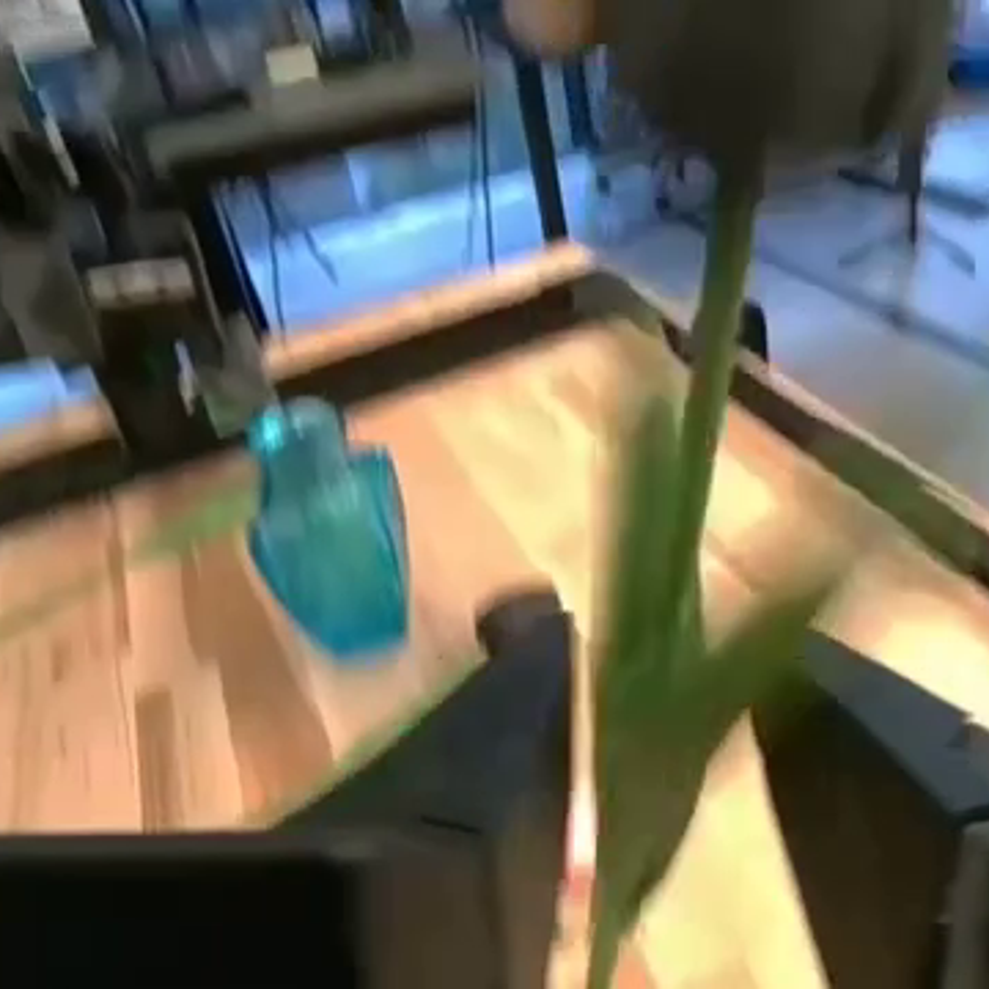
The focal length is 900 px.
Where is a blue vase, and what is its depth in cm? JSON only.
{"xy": [328, 526], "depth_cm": 41.5}
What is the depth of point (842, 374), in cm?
230.2
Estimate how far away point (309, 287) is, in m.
2.929
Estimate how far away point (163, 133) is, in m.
0.912
